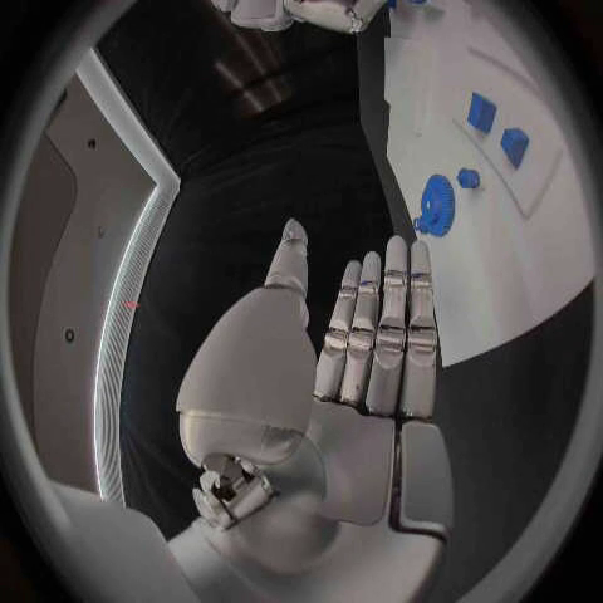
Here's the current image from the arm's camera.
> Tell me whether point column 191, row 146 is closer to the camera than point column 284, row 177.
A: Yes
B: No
B: No
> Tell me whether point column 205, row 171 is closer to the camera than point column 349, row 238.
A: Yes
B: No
B: No
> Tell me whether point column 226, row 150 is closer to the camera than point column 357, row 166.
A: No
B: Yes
A: No
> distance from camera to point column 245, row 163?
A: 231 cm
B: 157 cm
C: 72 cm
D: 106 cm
D: 106 cm
